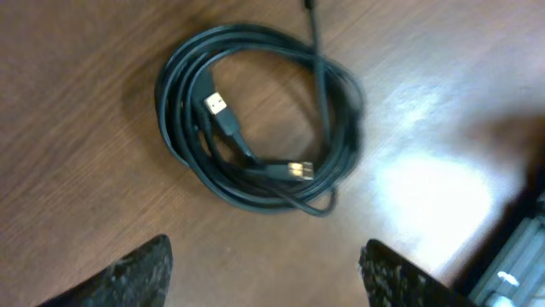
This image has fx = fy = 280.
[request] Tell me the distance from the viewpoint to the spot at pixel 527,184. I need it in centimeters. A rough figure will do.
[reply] About 29 centimeters from the camera.
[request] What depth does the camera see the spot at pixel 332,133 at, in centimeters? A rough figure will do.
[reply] Roughly 23 centimeters.
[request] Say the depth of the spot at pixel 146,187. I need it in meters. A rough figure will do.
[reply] Somewhere near 0.20 meters.
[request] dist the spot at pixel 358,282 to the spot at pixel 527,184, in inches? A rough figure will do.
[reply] Estimated: 9 inches.
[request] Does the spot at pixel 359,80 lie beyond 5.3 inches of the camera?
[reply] Yep.
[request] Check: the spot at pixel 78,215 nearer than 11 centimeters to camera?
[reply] Nope.
